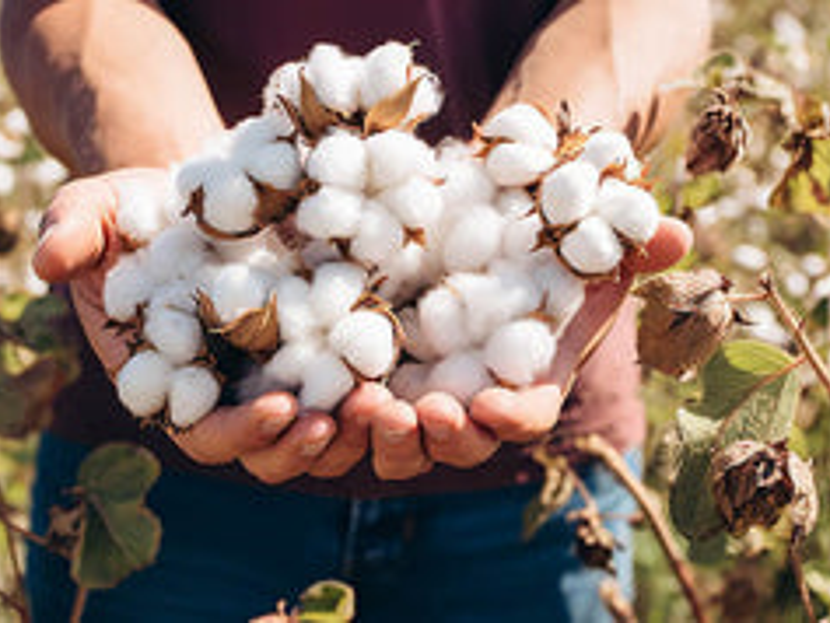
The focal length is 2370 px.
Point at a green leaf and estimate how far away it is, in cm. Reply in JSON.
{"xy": [730, 418], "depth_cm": 92.9}
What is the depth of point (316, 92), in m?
0.875
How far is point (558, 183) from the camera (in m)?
0.853
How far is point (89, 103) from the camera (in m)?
1.042
